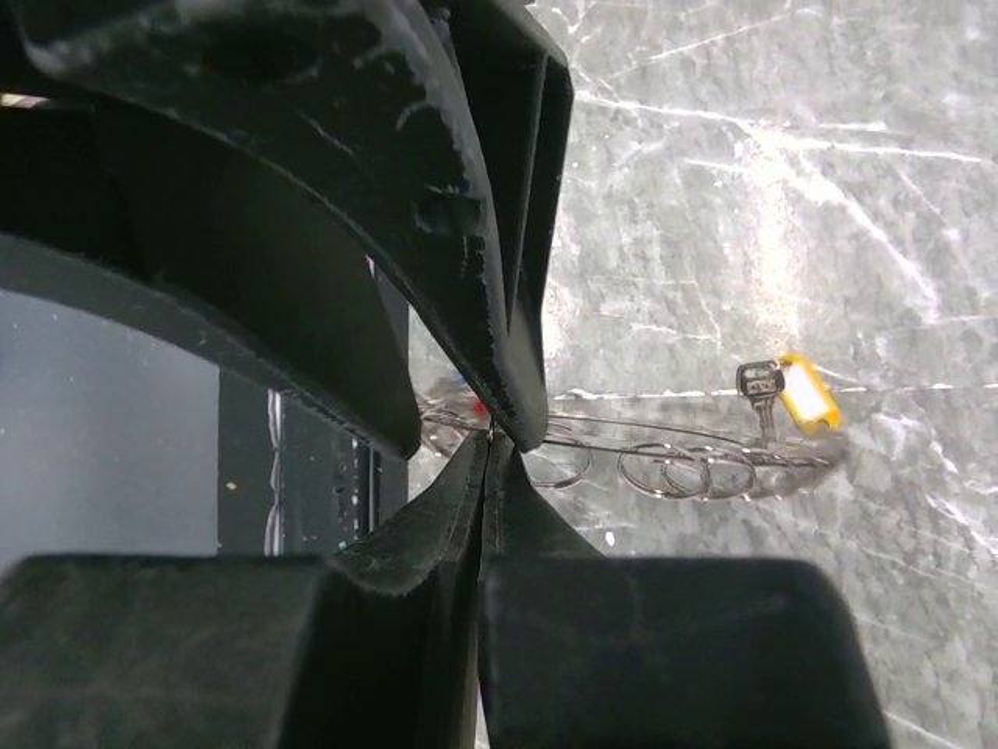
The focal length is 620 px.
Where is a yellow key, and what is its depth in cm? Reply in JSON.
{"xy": [805, 397], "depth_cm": 33.8}
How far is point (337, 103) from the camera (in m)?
0.057
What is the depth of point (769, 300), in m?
0.350
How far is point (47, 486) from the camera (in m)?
0.506
